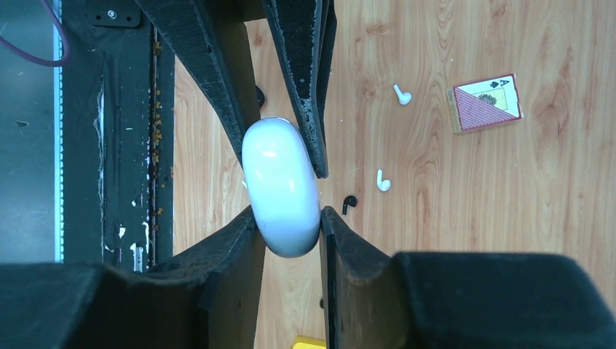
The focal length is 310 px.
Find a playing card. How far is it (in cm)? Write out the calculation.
Pixel: (484, 101)
Opposite edges: (450, 110), (518, 96)
Size in pixels = sqrt((518 - 450)^2 + (110 - 96)^2) = 69 px
Actual size: about 9.4 cm
Depth = focal length * actual size / size in pixels = 310 * 9.4 / 69 = 42.2 cm
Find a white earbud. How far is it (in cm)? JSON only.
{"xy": [383, 185], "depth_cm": 44.8}
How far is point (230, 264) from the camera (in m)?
0.09
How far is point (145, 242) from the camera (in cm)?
44.4
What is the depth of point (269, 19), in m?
0.10
